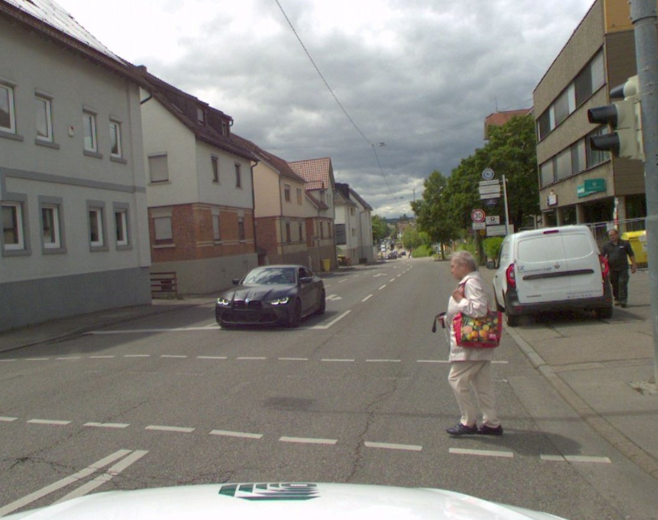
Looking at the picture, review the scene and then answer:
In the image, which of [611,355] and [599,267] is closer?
[611,355]

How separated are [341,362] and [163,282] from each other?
21.4m

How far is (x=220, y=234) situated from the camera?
30.6 meters

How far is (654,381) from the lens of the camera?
649 cm

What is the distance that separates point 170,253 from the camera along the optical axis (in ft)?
92.9

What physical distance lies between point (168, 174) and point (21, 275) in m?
13.7

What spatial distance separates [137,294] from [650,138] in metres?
18.3

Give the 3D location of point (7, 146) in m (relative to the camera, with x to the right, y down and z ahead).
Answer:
(-8.58, -2.96, 14.91)

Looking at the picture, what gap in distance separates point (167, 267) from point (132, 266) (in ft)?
23.1

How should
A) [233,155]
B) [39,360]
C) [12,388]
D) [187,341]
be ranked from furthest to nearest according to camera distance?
[233,155]
[187,341]
[39,360]
[12,388]

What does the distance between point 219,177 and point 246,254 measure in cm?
532

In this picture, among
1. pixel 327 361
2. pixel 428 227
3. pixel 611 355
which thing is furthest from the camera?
pixel 428 227

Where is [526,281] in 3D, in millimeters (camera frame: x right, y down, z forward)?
(3518, 381, 11496)

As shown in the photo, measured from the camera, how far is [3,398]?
6.84 meters

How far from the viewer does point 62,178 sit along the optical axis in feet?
56.4

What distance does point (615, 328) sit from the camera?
34.0ft

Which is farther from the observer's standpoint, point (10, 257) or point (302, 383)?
point (10, 257)

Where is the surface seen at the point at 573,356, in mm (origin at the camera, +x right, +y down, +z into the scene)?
(3097, 1229, 8224)

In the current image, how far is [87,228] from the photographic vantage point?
18.4m

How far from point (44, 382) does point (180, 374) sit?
1844mm

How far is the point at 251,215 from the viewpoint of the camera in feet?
119

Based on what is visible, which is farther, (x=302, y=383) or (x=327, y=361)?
(x=327, y=361)

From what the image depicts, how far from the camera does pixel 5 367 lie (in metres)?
9.65
